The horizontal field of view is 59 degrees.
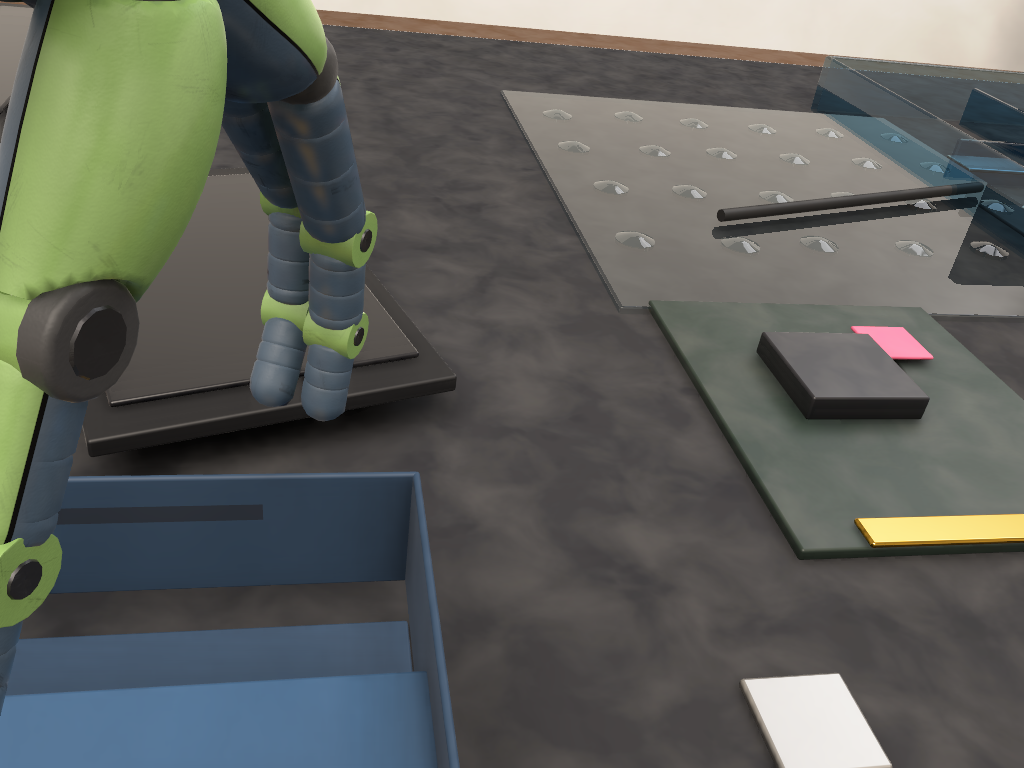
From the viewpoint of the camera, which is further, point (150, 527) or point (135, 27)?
point (150, 527)

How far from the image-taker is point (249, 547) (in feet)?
1.230

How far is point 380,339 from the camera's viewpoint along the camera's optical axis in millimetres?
551

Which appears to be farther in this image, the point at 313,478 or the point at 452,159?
the point at 452,159

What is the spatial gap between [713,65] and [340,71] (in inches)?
24.56

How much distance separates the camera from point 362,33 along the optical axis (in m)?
1.365

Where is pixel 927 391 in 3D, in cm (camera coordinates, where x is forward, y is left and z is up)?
(64.2, -29.2, -0.5)

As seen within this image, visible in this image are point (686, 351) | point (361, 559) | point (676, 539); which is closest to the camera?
point (361, 559)

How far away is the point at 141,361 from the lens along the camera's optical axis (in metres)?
0.501

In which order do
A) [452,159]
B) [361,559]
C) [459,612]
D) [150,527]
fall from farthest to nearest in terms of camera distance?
[452,159] > [459,612] > [361,559] > [150,527]

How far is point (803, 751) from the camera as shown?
0.381m

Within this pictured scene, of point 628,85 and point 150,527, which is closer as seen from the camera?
point 150,527

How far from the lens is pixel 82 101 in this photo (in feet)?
0.440

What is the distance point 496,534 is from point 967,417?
0.351m

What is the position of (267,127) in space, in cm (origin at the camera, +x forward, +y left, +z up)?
(22.3, 6.0, 6.3)

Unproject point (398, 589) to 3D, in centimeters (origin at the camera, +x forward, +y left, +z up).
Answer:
(43.7, 5.4, -9.8)

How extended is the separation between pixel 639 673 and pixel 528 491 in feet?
0.428

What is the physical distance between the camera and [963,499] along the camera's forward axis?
1.768 feet

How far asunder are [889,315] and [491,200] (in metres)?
0.369

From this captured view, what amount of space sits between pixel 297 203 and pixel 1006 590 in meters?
0.437

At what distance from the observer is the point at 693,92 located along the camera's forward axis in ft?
4.277

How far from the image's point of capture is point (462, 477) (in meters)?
0.514

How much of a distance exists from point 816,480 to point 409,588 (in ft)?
0.897
